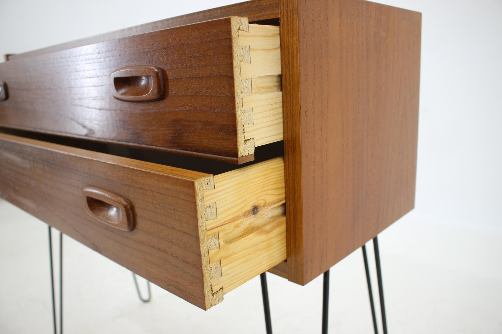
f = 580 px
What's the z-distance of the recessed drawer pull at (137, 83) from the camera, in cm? Around 80.6 cm.
